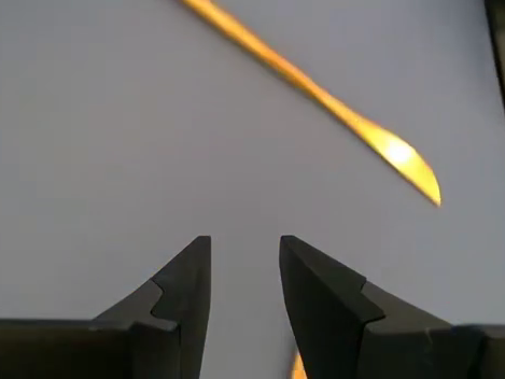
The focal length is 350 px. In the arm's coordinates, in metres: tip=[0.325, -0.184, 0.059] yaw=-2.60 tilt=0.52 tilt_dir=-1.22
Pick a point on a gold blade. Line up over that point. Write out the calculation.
Gold blade: at (397, 155)
Spot straight below the gripper: (220, 248)
Offset right in the image: about 0.092 m
Offset up in the image: about 0.047 m
Image right, in the arm's axes = (cos(yaw), sin(yaw)) = (cos(-2.60), sin(-2.60)) = (-0.857, -0.516)
Image up, in the arm's axes = (-sin(yaw), cos(yaw)) = (0.516, -0.857)
Move = offset right * image right + offset up * image up = 0.092 * (-0.857, -0.516) + 0.047 * (0.516, -0.857) = (-0.055, -0.088) m
Goal = tip + move = (0.325, -0.184) + (-0.055, -0.088) = (0.270, -0.272) m
Length of the move = sqrt((-0.055)^2 + (-0.088)^2) = 0.104 m
Lined up to begin with (within 0.02 m)? 0.104 >= 0.02, so no
